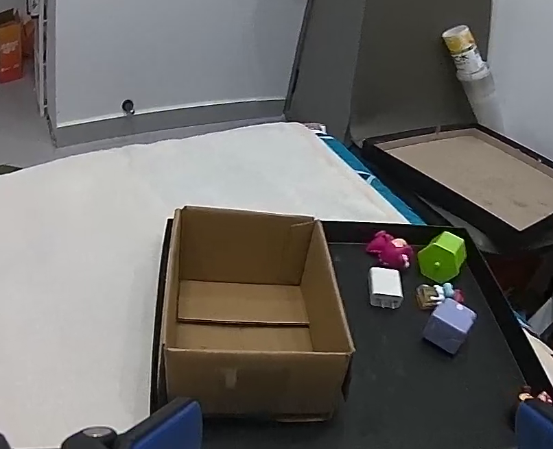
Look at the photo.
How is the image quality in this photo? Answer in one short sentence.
The photo is evenly lit but a little soft and grainy.
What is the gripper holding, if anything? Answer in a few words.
Nothing that can be seen.
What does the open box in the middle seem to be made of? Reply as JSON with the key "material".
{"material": "cardboard"}
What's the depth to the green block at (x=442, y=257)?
61.8cm
